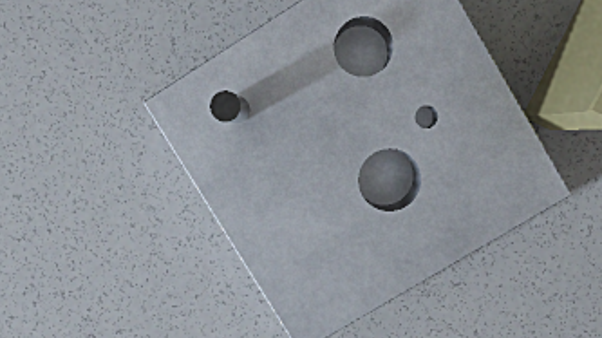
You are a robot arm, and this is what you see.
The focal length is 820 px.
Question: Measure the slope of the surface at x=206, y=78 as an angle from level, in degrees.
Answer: Around 0°.

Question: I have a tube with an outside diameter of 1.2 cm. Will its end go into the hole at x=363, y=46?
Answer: Yes.

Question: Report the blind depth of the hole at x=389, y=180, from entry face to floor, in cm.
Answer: Around 2.6 cm.

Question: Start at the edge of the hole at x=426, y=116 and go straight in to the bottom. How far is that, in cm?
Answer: Around 1.2 cm.

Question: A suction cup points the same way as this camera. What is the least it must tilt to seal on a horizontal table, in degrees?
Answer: Around 3°.

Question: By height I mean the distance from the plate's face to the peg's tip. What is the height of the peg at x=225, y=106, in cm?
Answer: Around 3.4 cm.

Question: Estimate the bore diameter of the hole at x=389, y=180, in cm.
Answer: Around 2.2 cm.

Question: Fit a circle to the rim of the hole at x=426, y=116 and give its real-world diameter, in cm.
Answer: Around 0.8 cm.

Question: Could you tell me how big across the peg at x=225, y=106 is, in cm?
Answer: Around 1.0 cm.

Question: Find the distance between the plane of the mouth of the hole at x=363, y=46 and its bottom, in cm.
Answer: Around 2.5 cm.

